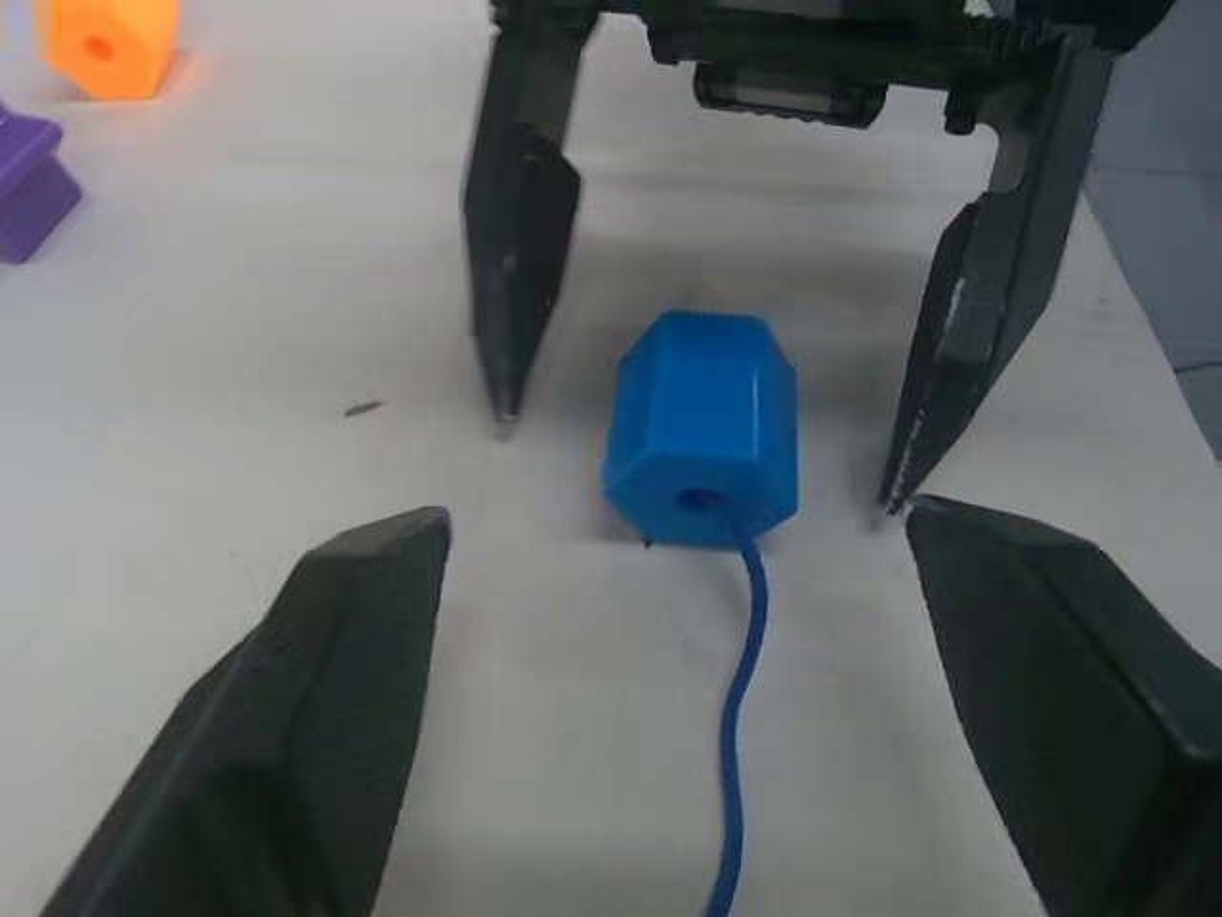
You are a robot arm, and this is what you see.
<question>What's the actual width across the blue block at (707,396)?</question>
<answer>Best guess: 3.0 cm.</answer>
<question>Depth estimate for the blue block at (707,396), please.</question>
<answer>The blue block at (707,396) sits about 11.7 cm away.</answer>
